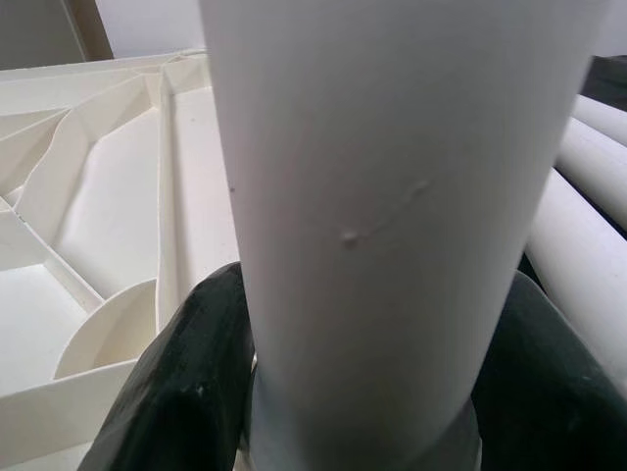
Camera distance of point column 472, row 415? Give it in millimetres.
63 millimetres.
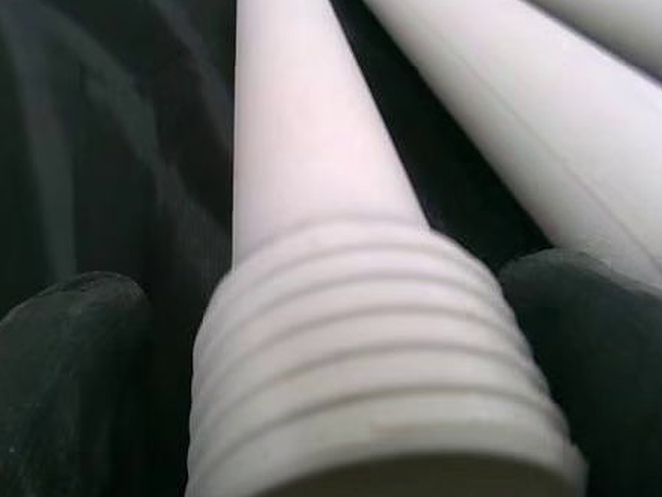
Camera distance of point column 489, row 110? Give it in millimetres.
136 millimetres.
